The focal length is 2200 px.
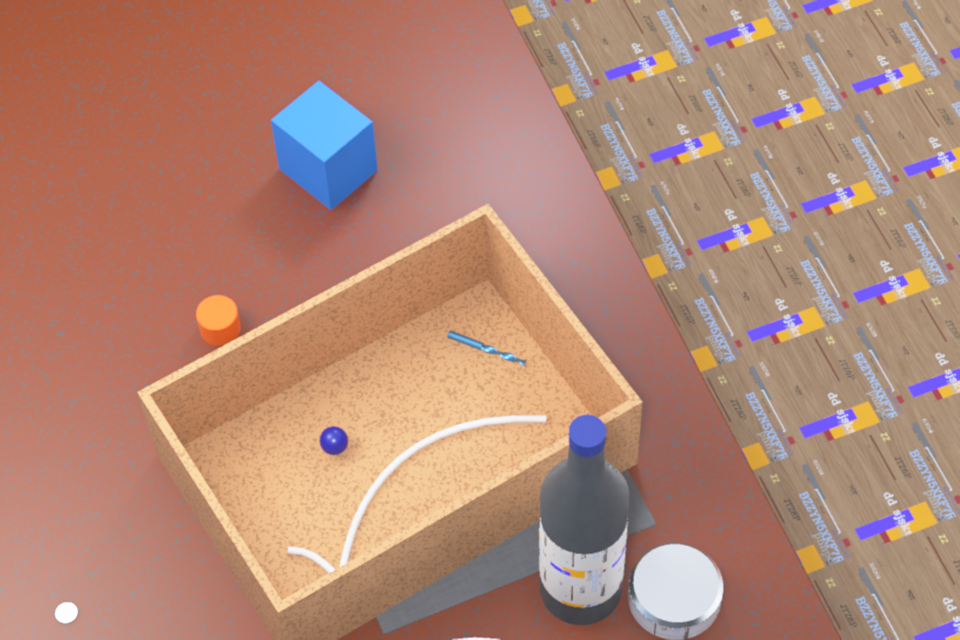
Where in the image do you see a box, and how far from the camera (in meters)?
(324, 144), 2.192 meters

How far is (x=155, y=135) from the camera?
2309 mm

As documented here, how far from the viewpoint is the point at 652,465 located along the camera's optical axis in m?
2.093

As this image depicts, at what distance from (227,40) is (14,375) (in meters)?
0.454

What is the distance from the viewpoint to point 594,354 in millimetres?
2020

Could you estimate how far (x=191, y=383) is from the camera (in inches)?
80.07

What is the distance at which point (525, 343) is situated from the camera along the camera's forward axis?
2.163 meters

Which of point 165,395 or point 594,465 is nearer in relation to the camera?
point 594,465

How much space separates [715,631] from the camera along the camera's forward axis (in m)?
2.003

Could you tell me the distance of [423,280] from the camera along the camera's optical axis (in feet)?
6.996

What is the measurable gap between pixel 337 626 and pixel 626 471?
316 millimetres

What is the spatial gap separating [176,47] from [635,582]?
0.803 m

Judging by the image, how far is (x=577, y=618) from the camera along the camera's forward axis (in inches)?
78.55

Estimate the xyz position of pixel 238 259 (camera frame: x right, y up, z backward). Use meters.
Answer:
(-0.244, 0.061, -2.225)

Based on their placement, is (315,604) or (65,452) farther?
(65,452)

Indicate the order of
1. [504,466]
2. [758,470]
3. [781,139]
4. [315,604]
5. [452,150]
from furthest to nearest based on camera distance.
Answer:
[781,139]
[758,470]
[452,150]
[504,466]
[315,604]

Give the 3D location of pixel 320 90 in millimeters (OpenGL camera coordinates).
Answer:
(-162, 232, -2227)

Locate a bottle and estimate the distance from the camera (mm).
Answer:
(583, 529), 1845 mm

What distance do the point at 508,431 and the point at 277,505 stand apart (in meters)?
0.232
